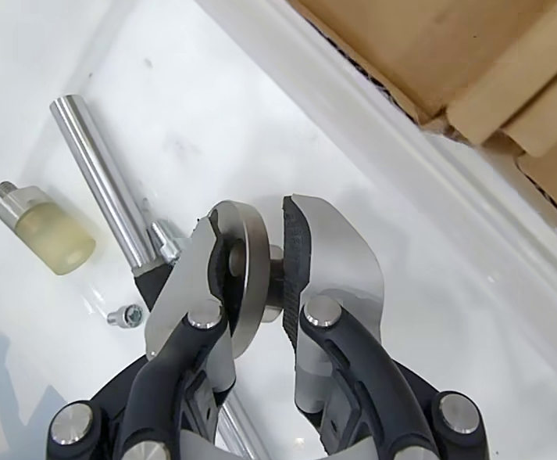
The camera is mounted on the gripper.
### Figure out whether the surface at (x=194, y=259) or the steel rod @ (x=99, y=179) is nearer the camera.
the surface at (x=194, y=259)

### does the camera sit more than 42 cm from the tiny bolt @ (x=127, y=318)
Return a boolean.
false

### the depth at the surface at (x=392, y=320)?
6.2 in

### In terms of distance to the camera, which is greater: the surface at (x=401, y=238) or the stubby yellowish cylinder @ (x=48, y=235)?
the stubby yellowish cylinder @ (x=48, y=235)

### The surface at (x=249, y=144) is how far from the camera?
6.4 in

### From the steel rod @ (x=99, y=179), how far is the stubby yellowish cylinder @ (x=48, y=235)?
1.6 in

